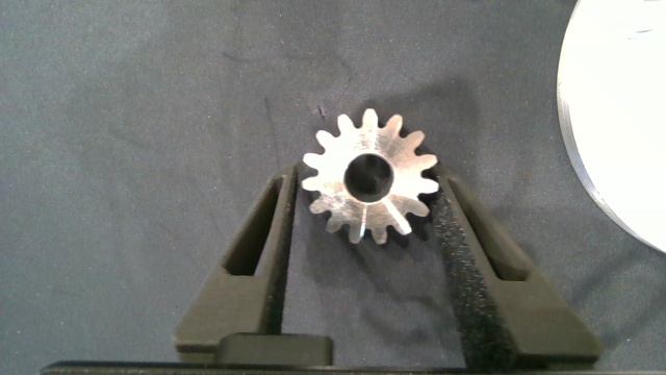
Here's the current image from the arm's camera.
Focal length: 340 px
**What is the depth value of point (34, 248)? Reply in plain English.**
The camera is separated from point (34, 248) by 15 cm.

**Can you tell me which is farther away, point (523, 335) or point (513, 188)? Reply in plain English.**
Measured from the camera, the farther of point (523, 335) and point (513, 188) is point (513, 188).

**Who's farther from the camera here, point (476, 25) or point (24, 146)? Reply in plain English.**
Of point (476, 25) and point (24, 146), the one sitting further away is point (24, 146).

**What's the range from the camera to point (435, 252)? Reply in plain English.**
The range from the camera to point (435, 252) is 13 cm.

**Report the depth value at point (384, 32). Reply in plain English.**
The distance from the camera to point (384, 32) is 12 cm.

